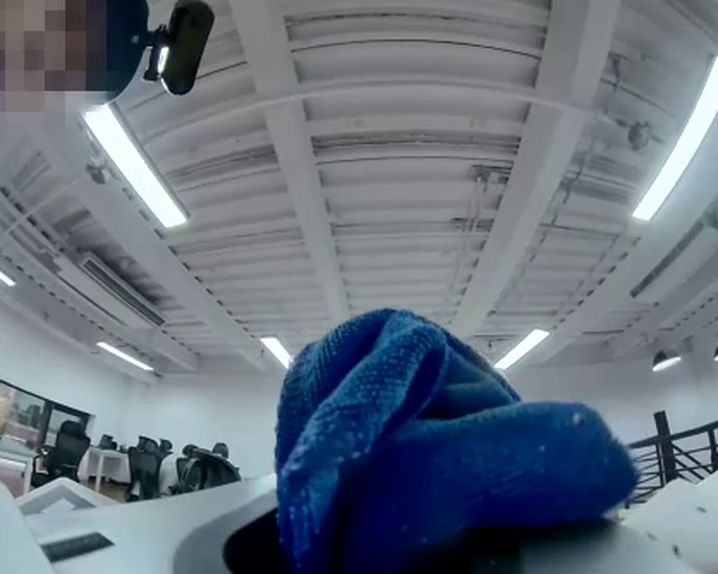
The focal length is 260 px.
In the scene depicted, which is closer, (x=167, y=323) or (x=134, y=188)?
(x=134, y=188)

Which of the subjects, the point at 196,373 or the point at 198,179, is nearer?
the point at 198,179

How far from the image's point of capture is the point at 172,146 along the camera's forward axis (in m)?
1.55

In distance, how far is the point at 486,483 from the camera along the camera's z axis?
0.05m

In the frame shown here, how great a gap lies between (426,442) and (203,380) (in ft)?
16.75

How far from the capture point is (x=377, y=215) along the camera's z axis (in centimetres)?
206.7

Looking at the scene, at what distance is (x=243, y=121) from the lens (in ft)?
4.87

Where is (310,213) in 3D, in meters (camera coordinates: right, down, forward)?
(-0.338, -0.513, 1.801)

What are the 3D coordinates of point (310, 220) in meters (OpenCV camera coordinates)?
(-0.346, -0.476, 1.846)

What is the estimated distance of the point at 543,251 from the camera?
89.31 inches

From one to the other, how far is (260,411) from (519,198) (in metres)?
4.21

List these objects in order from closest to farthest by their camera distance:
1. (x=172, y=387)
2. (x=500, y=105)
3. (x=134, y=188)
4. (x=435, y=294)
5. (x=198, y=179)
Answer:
(x=134, y=188) < (x=500, y=105) < (x=198, y=179) < (x=435, y=294) < (x=172, y=387)

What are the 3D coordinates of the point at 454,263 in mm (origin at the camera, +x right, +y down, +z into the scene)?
(923, -241, 2469)

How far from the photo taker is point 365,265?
2.53 meters

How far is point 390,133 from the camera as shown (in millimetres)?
1556

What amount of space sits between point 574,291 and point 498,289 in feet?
4.57

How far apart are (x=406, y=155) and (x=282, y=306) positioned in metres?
2.23

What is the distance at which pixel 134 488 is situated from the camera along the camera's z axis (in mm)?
1715

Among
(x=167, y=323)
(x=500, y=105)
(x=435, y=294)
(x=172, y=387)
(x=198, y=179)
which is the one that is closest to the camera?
(x=500, y=105)

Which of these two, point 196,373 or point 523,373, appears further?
point 196,373

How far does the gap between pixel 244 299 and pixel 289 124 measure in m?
2.24

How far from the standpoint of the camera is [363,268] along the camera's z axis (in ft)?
8.41

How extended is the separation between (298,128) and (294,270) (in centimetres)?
148.0
